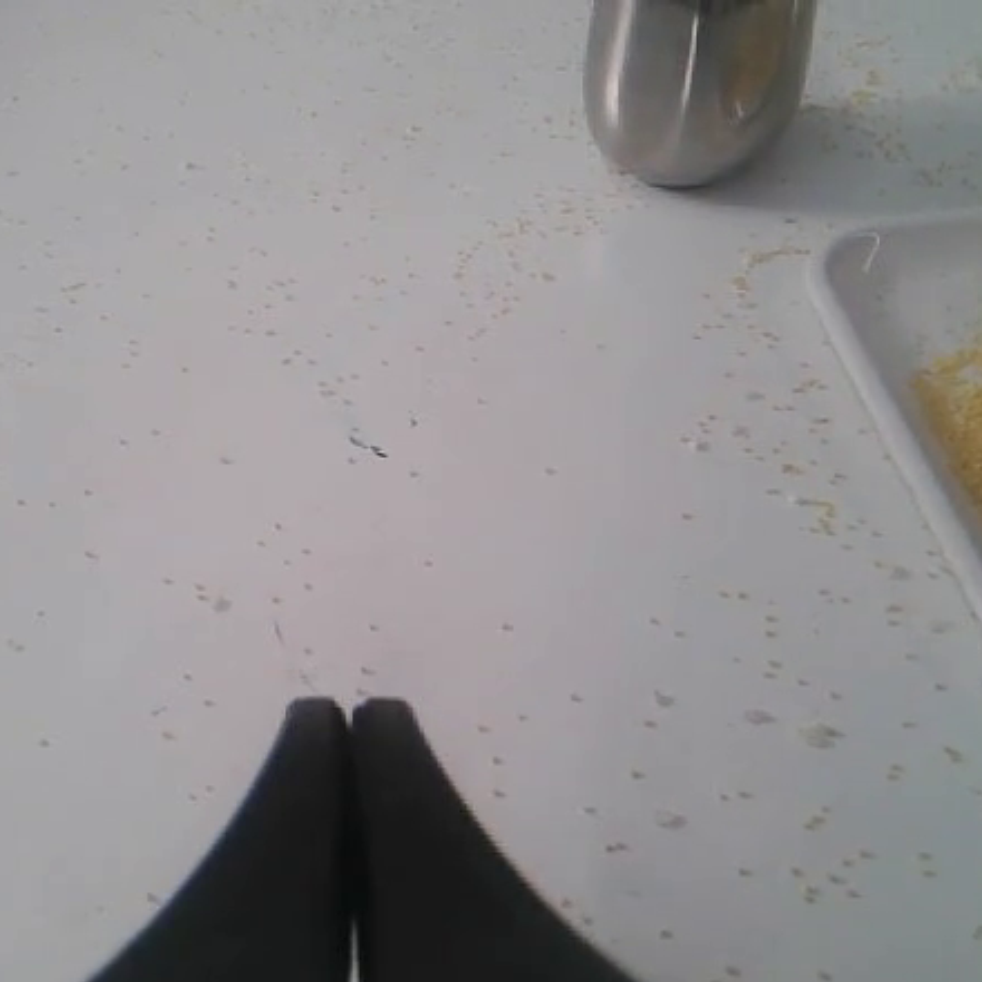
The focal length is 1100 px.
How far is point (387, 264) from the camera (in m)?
0.39
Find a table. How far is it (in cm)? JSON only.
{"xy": [68, 447], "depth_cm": 33.8}
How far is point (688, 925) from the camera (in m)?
0.23
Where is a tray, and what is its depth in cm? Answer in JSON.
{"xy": [871, 257], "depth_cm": 35.1}
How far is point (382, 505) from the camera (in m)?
0.31
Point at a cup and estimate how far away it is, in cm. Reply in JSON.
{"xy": [695, 92], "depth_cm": 36.9}
